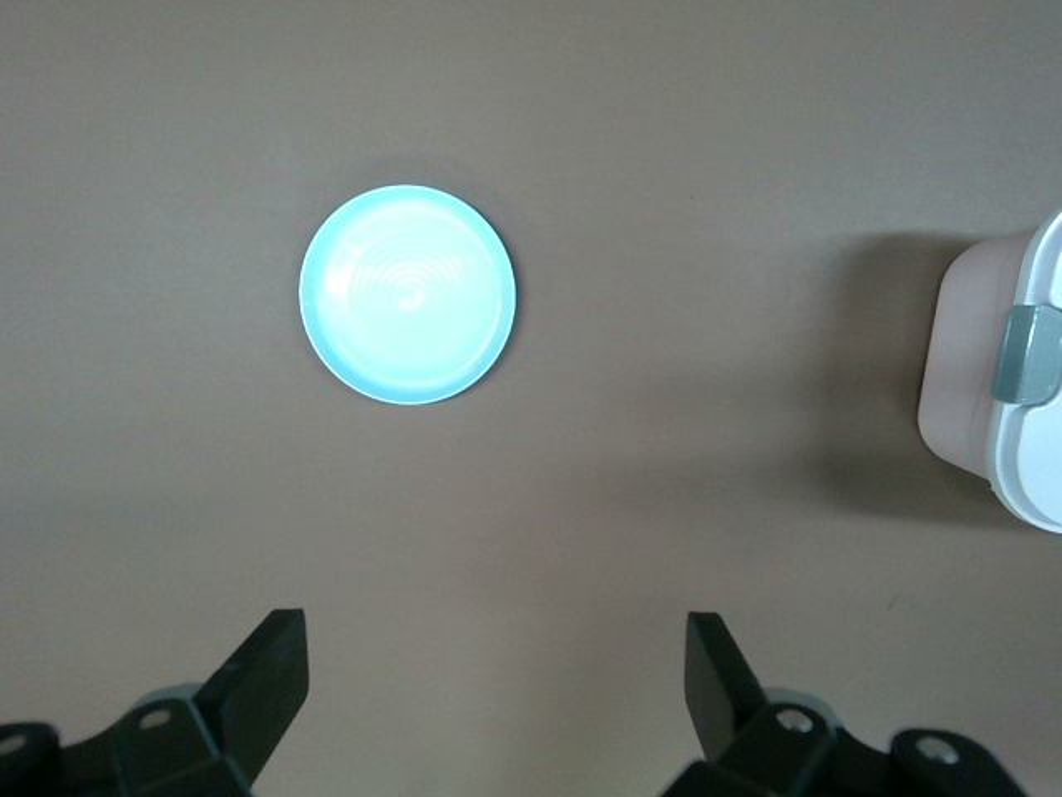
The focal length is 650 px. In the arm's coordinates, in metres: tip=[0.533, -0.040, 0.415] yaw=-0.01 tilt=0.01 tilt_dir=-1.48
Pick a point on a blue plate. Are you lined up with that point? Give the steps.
Blue plate: pixel (407, 286)
Where the gripper would land: (524, 427)
Gap right in the picture ≈ -0.100 m
Gap up in the picture ≈ 0.127 m
Picture right, in the arm's axes = (cos(yaw), sin(yaw)) = (cos(-0.01), sin(-0.01)) = (1.000, -0.010)
Picture up, in the arm's axes = (-sin(yaw), cos(yaw)) = (0.010, 1.000)
Move = gap right × picture right + gap up × picture up = -0.100 × (1.000, -0.010) + 0.127 × (0.010, 1.000) = (-0.099, 0.128) m
Goal = tip + move = (0.533, -0.040) + (-0.099, 0.128) = (0.434, 0.088) m
Distance to move = √((-0.099)² + 0.128²) = 0.162 m
Lined up (within 0.02 m)? 0.162 ≥ 0.02, so no
